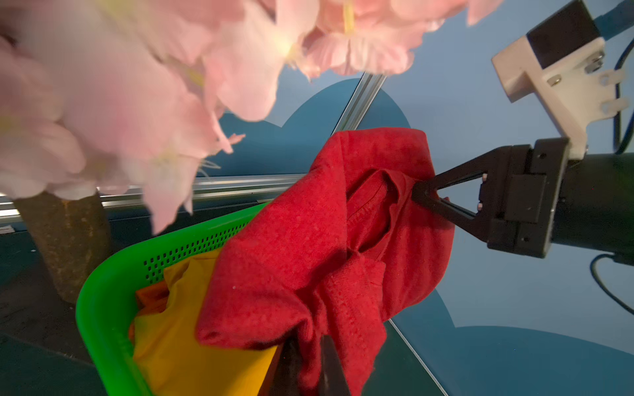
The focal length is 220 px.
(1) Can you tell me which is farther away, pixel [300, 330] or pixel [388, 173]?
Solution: pixel [388, 173]
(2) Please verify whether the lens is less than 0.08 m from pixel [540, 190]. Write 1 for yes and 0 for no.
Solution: 0
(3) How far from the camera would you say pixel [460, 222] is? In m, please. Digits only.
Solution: 0.182
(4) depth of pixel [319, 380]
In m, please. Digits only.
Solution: 0.070
